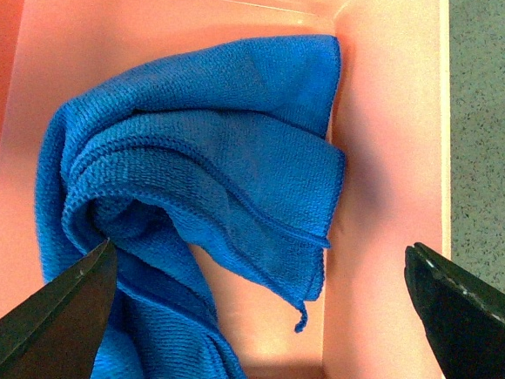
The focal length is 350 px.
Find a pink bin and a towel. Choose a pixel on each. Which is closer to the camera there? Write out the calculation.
Pink bin: pixel (41, 30), depth ≈ 24.3 cm
Towel: pixel (200, 148), depth ≈ 17.0 cm
Comparison: 17.0 < 24.3
Closer to the camera: towel
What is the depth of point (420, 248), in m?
0.095
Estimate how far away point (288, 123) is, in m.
0.234
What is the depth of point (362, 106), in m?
0.217
